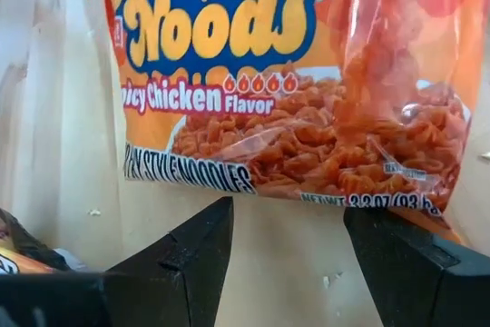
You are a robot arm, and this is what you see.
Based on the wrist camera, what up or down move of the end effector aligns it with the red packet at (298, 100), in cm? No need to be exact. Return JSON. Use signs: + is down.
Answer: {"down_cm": -4}
